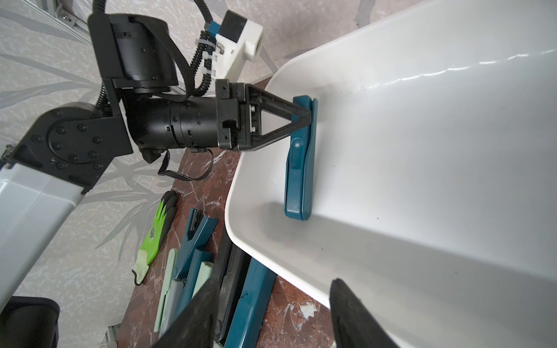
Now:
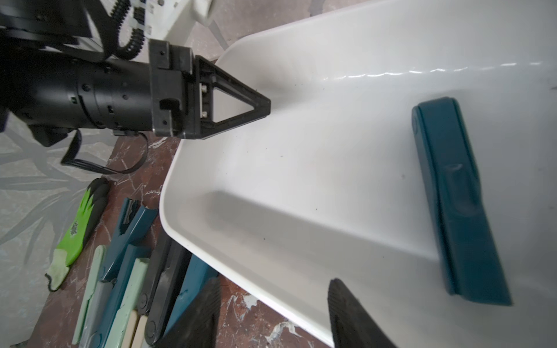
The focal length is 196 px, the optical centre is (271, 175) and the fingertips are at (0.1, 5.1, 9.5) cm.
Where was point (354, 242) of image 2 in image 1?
[425, 254]
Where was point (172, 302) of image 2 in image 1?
[234, 304]
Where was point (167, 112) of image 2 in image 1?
[228, 130]
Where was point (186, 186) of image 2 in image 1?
[245, 198]
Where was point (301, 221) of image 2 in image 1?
[361, 232]
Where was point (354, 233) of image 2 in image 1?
[425, 244]
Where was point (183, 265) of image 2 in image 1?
[243, 270]
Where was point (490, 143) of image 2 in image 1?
out of view
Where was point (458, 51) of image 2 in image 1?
out of view
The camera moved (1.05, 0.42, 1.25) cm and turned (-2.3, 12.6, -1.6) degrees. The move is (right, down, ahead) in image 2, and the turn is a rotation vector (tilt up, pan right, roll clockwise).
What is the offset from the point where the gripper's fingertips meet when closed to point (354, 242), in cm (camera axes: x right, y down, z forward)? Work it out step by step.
Match in image 1: (425, 254)
Lens distortion: small
Without the rotation = (425, 254) rotated by (2.3, -12.6, 1.6) degrees = (361, 239)
Parallax in x = 361 - 354 = 7 px, too small to triangulate
Estimated depth ≈ 18.5 cm
Right of the camera ≈ 7.9 cm
Down from the camera ≈ 5.9 cm
From the fingertips = (right, down, depth) - fingertips = (7.9, 5.9, 18.5) - (0.1, 5.1, 9.5) = (7.8, 0.8, 9.0) cm
Is that point where the fingertips would close? no
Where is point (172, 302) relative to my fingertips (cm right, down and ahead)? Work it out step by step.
Match in image 1: (234, 304)
Lens distortion: small
Without the rotation = (234, 304) rotated by (2.3, -12.6, 1.6) degrees = (185, 300)
Parallax in x = 185 - 172 = 13 px
Pixels from centre = 185 - 271 = -86 px
Depth = (focal length · move right - pixels from centre · move ahead) / parallax = (196 · 1.05 - (-86) · 1.25) / 13 = (205.8 - (-107.5)) / 13 = 313.3 / 13 = 24.1 cm
Right of the camera ≈ -12.2 cm
Down from the camera ≈ 14.6 cm
From the fingertips = (right, down, depth) - fingertips = (-12.2, 14.6, 24.1) - (0.1, 5.1, 9.5) = (-12.3, 9.5, 14.6) cm
Is that point where the fingertips would close? no
